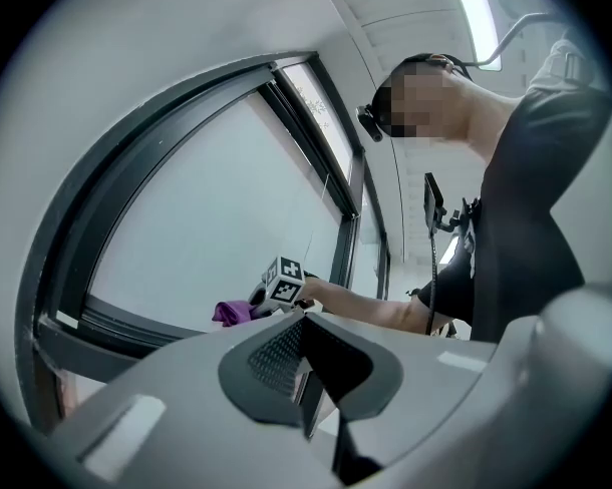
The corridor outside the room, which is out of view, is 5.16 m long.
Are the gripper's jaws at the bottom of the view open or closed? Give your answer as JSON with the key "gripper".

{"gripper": "open"}

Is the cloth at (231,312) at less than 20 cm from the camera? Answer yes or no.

no

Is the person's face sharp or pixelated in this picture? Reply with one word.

Pixelated

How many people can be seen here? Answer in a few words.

Just one person

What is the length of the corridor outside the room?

The corridor outside the room is 5.16 m long.

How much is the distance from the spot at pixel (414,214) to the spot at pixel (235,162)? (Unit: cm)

238.5

